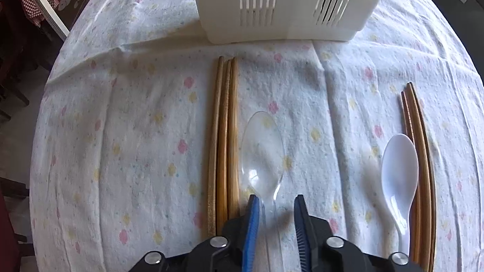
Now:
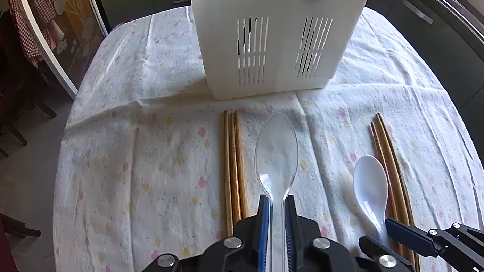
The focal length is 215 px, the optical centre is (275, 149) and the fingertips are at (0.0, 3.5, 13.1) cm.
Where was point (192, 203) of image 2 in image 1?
[168, 174]
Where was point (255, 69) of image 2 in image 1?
[262, 5]
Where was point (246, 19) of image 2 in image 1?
out of view
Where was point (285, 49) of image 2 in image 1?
out of view
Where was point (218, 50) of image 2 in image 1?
out of view
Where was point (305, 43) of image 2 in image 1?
out of view
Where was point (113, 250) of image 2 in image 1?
[82, 226]
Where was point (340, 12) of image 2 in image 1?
out of view
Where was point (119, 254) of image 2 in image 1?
[87, 230]
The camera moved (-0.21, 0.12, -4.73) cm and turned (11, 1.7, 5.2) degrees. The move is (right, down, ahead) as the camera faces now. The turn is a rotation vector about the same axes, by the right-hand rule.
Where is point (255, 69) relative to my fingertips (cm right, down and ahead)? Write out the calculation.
Match in image 1: (262, 5)
Lens distortion: too large to triangulate
Depth ≈ 18.7 cm
Right of the camera ≈ -1.8 cm
Down from the camera ≈ -7.4 cm
Offset = (right, down, depth) - fingertips = (-1.8, -7.4, 18.7) - (0.0, 3.5, 13.1) = (-1.8, -10.9, 5.6) cm
Would closing now pinch that exact spot? no
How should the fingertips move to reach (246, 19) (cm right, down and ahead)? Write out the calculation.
Match in image 1: out of view, so can't triangulate
Depth ≈ 13.5 cm
Right of the camera ≈ -2.1 cm
Down from the camera ≈ -9.6 cm
Offset = (right, down, depth) - fingertips = (-2.1, -9.6, 13.5) - (0.0, 3.5, 13.1) = (-2.1, -13.1, 0.4) cm
Would closing now pinch that exact spot? no
